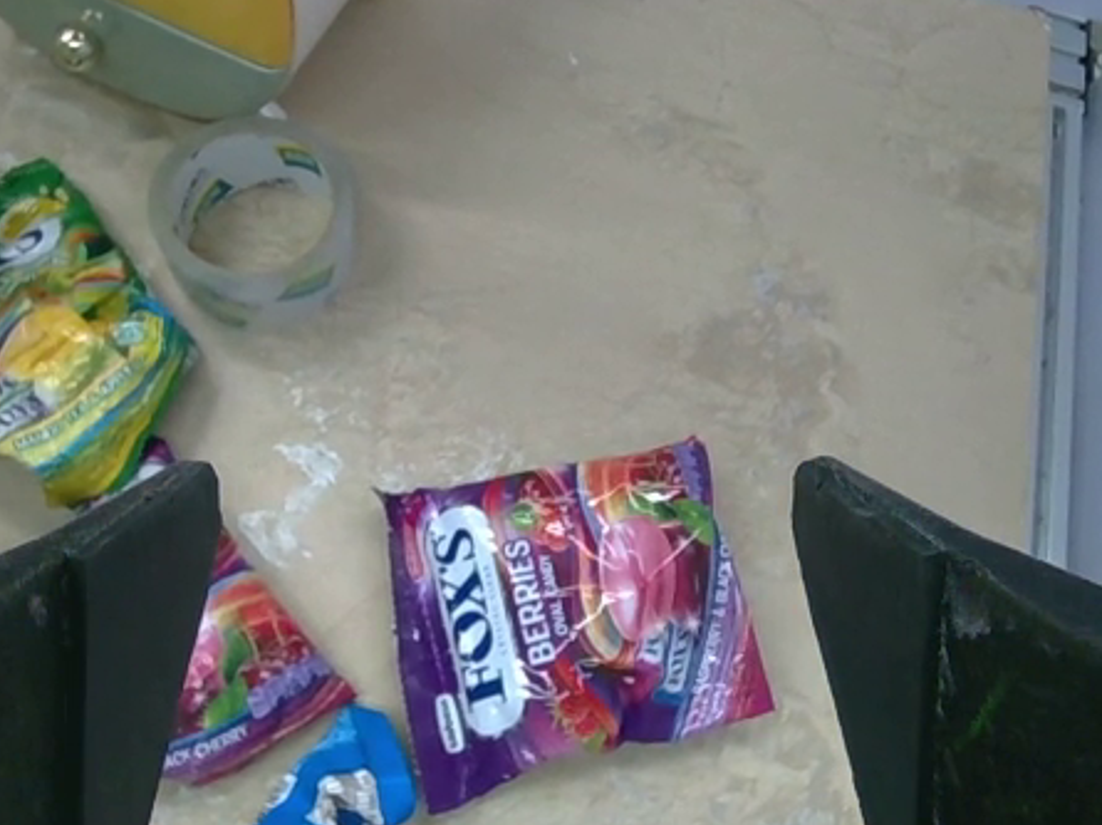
(1) Is the purple snack packet @ <570, 598> small enough across to fit a 13 inches opening?
Solution: Yes
